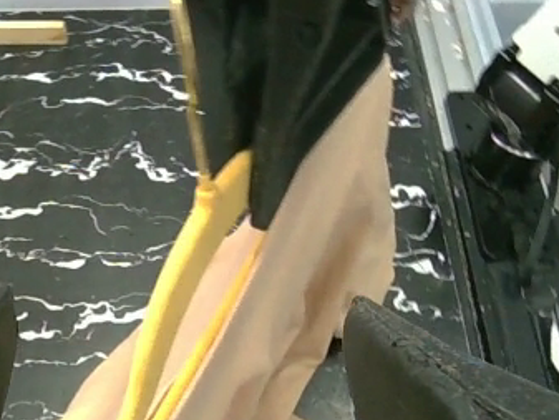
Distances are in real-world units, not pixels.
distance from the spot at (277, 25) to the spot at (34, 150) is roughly 51.4 centimeters
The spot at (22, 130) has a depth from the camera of 64.7 centimeters.
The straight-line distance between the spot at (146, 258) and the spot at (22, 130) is 20.5 centimeters.
